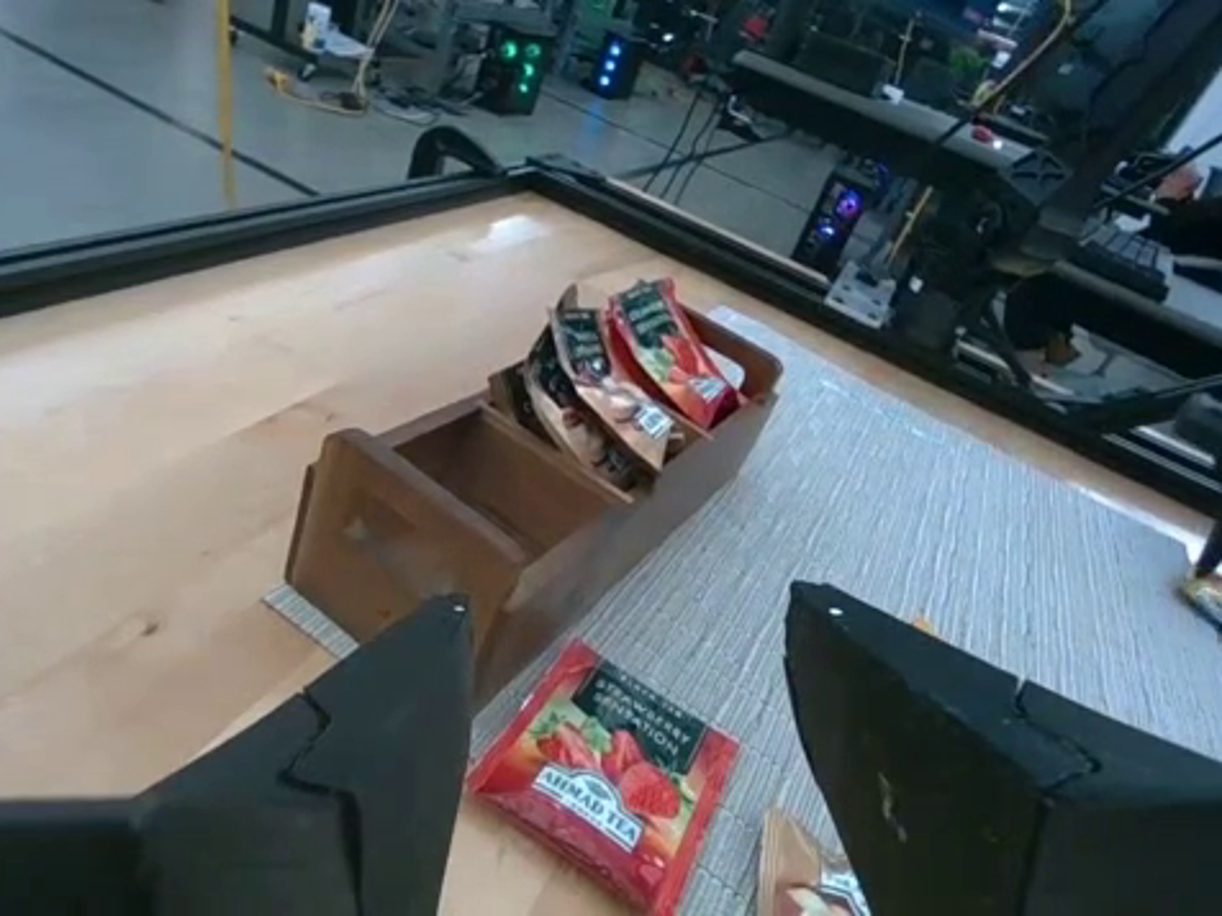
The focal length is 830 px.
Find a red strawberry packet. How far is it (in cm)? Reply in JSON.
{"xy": [599, 758], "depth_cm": 25.2}
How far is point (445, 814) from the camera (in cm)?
8.7
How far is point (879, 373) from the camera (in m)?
0.658
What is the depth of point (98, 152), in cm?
264.6
